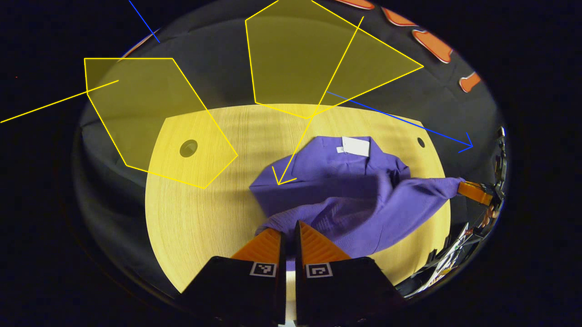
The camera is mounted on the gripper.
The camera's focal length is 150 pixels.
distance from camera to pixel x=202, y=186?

Pixel x=202, y=186 sits about 29.3 cm away.

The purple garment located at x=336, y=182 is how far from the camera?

Maybe 32.0 cm.

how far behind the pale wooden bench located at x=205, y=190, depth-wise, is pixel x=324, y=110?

10.7 cm behind.

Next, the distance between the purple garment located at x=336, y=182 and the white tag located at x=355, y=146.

Looks like 13.2 cm.

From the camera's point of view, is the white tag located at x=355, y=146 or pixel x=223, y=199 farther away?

The white tag located at x=355, y=146, I'd say.

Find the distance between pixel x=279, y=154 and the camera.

About 33.8 cm from the camera.

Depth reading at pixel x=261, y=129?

35.3 cm.

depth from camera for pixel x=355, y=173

Roughly 33.5 cm.

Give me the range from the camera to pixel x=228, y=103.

Somewhere near 34.8 cm.

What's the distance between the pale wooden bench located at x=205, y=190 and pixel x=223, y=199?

That's roughly 5.1 cm.

